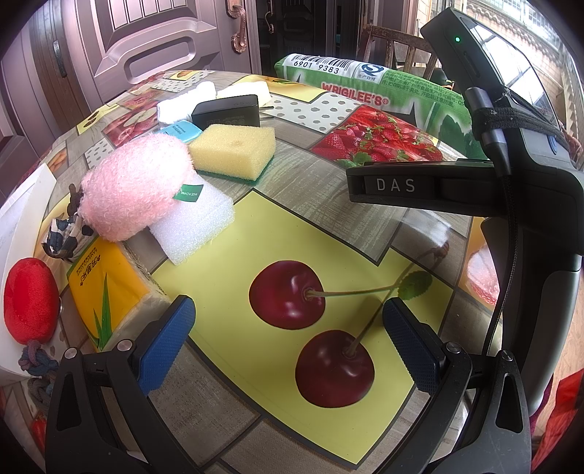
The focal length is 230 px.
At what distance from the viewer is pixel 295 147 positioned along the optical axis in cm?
18.4

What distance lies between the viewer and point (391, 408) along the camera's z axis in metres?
0.077

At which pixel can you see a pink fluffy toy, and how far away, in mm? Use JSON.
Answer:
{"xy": [135, 186], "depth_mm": 90}

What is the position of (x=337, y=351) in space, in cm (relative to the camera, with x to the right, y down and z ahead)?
(2.3, 5.2, 9.5)

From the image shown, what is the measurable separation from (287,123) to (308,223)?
13.1cm

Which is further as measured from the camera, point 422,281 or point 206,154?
point 206,154

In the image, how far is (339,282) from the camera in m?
0.116

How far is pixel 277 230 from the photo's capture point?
0.136m

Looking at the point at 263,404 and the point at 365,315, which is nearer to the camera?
the point at 263,404

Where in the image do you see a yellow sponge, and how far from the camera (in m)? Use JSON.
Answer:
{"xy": [234, 151], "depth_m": 0.143}

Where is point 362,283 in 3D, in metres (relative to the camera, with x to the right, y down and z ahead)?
(0.040, 0.023, 0.115)

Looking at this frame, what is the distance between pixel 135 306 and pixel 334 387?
9.8cm

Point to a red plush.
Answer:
[27, 305]

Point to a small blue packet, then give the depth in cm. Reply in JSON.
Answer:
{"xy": [181, 129], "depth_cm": 16.8}

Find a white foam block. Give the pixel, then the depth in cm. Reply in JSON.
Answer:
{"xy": [193, 226], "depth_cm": 11.8}

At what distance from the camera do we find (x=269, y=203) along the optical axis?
148 millimetres

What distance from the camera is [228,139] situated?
0.151 metres

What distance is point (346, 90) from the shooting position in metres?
0.444

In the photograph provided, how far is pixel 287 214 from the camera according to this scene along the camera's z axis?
0.466 ft

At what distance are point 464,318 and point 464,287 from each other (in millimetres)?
21

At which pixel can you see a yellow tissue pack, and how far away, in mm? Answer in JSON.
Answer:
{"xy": [106, 288], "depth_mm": 85}

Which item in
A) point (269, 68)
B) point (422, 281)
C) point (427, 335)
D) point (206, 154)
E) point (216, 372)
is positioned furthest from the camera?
point (269, 68)

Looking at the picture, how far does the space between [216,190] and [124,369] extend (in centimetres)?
10.7
